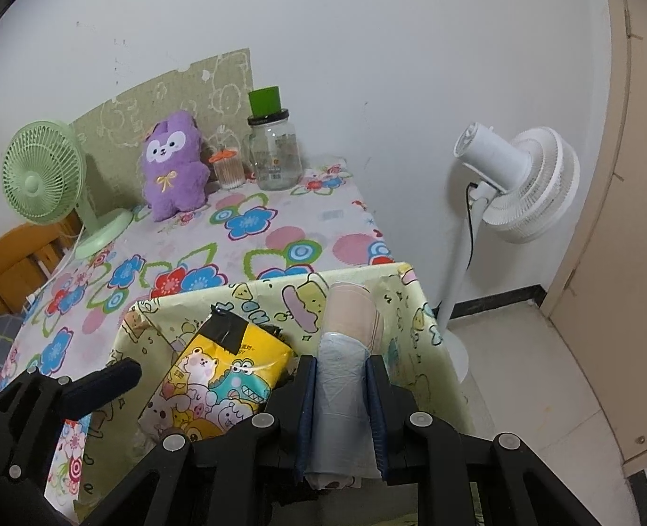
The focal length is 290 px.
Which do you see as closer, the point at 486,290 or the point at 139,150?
the point at 139,150

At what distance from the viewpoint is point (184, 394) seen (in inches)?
4.23

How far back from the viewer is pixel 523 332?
0.989 metres

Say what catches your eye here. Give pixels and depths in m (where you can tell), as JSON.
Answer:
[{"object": "white floor fan", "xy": [521, 190], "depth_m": 0.480}, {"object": "bin", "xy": [271, 289], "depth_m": 0.174}, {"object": "glass jar", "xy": [274, 157]}, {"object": "green fan", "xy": [45, 176]}, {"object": "purple plush", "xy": [172, 166], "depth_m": 0.474}, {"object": "floral tablecloth", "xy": [257, 232], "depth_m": 0.409}]

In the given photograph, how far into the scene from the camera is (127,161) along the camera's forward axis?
21.64 inches

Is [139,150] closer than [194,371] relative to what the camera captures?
No

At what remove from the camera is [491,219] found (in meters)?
0.562

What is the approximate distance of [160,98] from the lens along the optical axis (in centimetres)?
48.3

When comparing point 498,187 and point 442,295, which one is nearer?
point 498,187

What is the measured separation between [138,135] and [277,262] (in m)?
0.506

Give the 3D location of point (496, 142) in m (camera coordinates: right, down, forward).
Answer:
(0.338, -0.251, 0.468)

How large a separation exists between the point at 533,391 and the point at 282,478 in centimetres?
114.5

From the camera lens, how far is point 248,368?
0.116 meters

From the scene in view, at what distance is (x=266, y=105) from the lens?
426 millimetres

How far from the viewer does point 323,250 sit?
0.357 metres

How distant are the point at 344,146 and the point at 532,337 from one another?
1.060m

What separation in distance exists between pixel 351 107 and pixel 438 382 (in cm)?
59.9

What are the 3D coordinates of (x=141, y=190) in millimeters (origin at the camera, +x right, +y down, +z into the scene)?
(-450, -189, 603)
